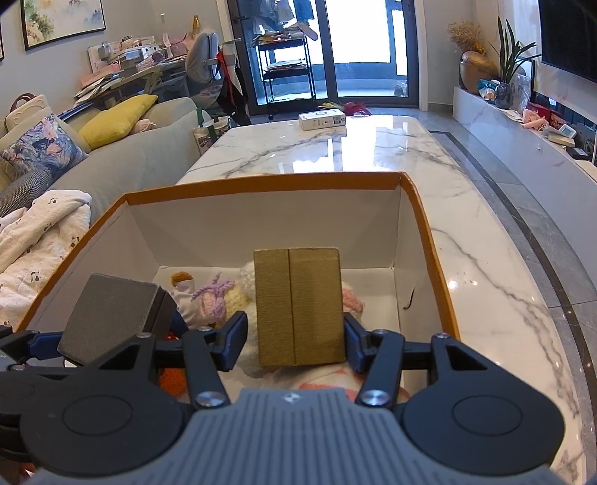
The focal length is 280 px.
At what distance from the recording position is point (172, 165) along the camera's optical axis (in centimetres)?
109.5

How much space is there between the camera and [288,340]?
112 millimetres

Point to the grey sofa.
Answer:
(142,160)

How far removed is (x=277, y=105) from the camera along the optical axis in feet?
7.65

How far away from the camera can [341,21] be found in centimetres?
195.4

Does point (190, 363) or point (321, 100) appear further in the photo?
point (321, 100)

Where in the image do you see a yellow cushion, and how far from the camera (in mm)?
[117,118], 1086 mm

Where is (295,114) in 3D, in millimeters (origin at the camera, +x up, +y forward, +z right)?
(1248, 2331, 9)

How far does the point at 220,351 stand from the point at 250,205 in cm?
17.9

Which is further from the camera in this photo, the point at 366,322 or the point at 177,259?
the point at 177,259

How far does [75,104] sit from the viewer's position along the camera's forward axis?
1.18 meters

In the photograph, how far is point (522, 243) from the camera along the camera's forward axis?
814 mm

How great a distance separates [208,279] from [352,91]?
2787 millimetres

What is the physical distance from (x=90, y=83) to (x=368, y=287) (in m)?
2.09

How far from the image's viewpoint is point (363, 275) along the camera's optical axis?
27.6 cm

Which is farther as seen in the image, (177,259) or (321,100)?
(321,100)

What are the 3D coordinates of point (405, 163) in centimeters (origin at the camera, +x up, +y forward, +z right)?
(16.5, 47.6, 20.8)

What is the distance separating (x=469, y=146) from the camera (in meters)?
1.52

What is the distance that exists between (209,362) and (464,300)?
260mm
